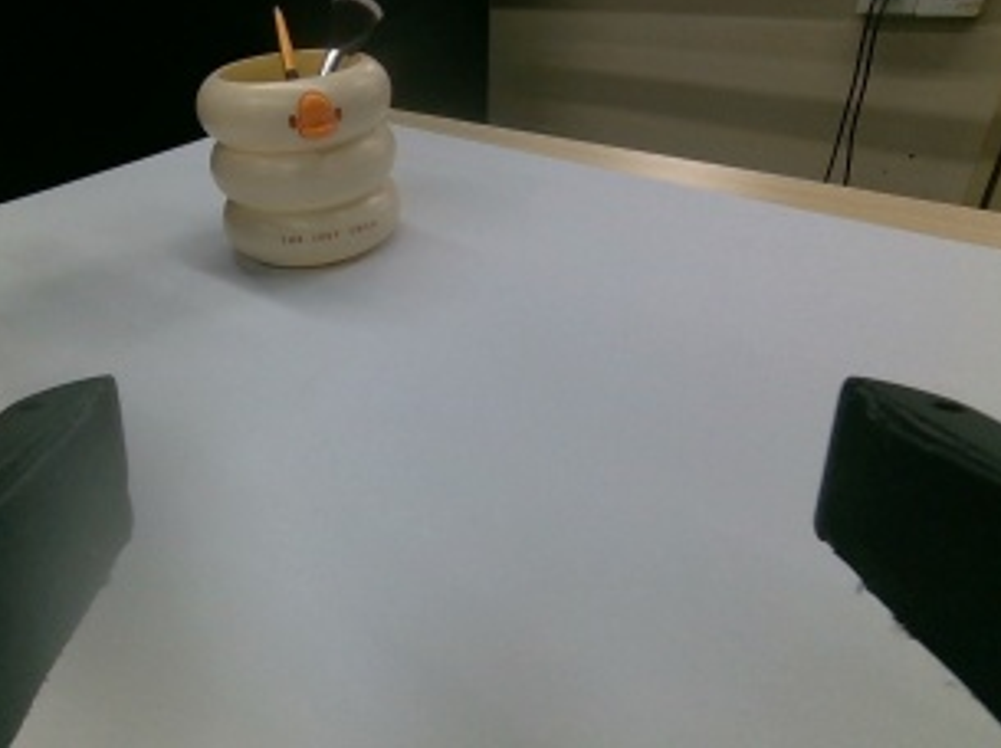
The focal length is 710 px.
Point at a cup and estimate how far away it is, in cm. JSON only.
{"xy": [303, 155], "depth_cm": 35.3}
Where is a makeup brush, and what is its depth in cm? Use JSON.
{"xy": [356, 14], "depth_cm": 37.4}
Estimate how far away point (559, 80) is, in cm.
159.9
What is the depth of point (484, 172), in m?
0.491
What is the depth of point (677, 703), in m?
0.172
